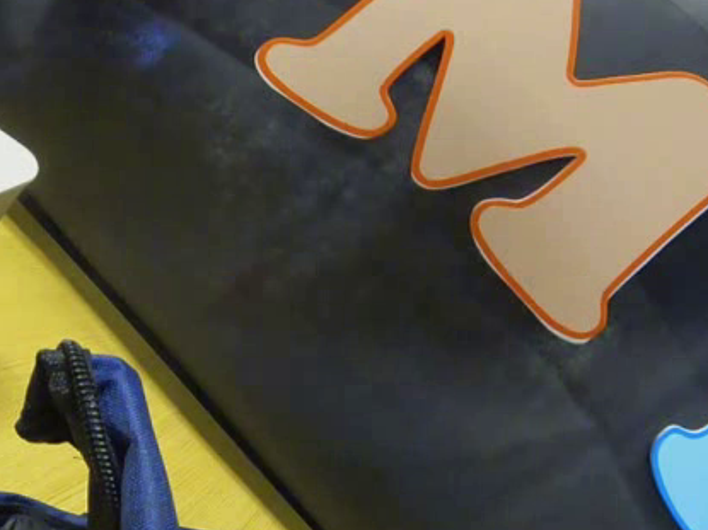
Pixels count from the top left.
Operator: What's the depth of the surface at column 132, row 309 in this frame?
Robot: 527mm
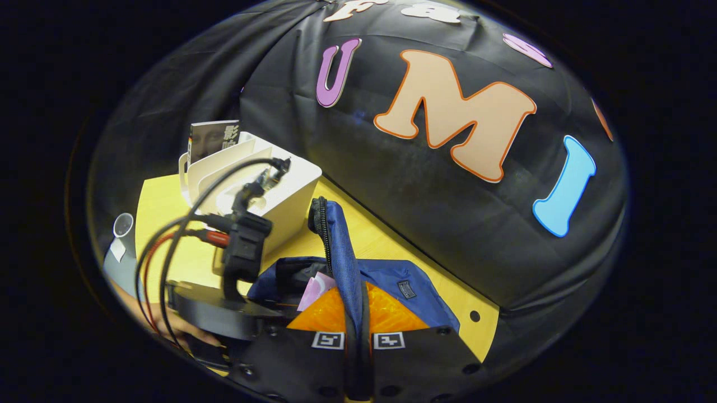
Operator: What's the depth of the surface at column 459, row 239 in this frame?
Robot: 449mm
